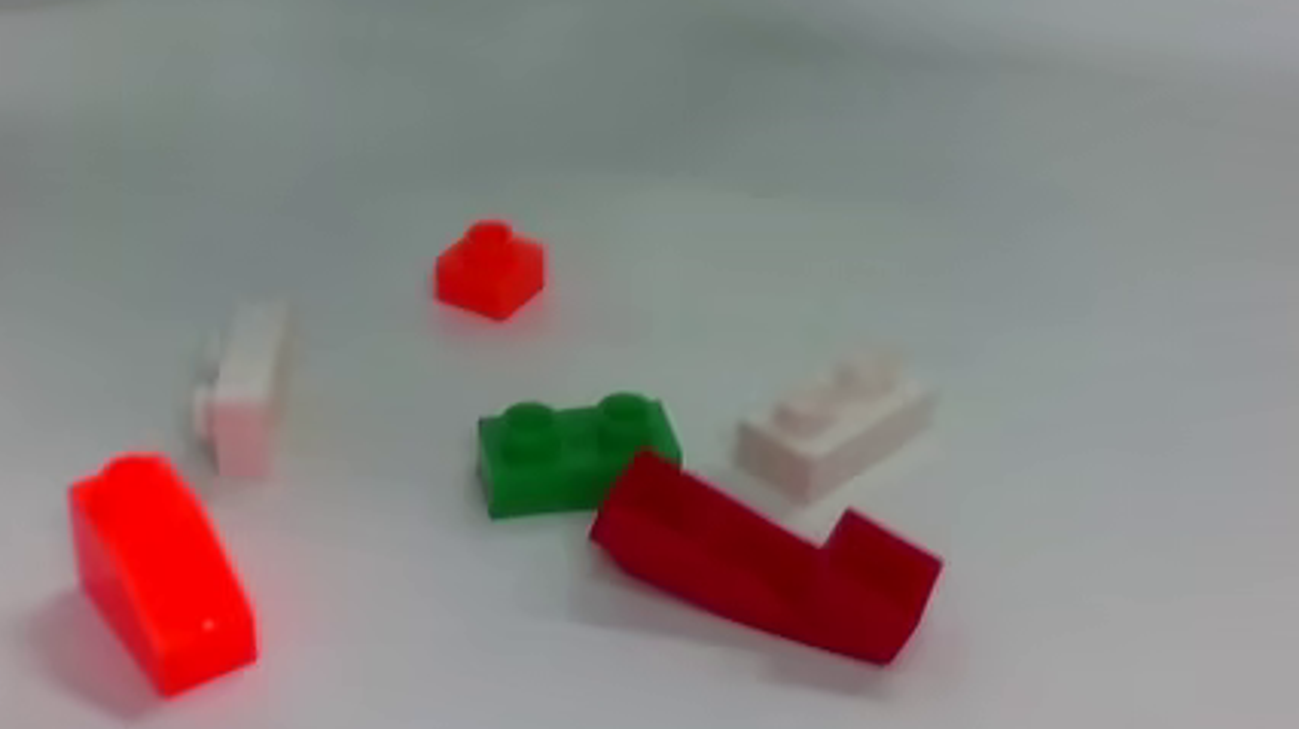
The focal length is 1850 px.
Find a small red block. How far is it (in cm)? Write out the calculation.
Pixel: (492, 269)
Edges: (442, 254), (544, 285)
Size in pixels = √((544 - 442)² + (285 - 254)²) = 107 px
Actual size ≈ 2.1 cm
Depth = focal length · actual size / size in pixels = 1850 · 2.1 / 107 = 36.3 cm
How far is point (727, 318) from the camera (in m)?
0.352
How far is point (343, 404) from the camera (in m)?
0.332
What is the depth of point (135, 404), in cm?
33.4
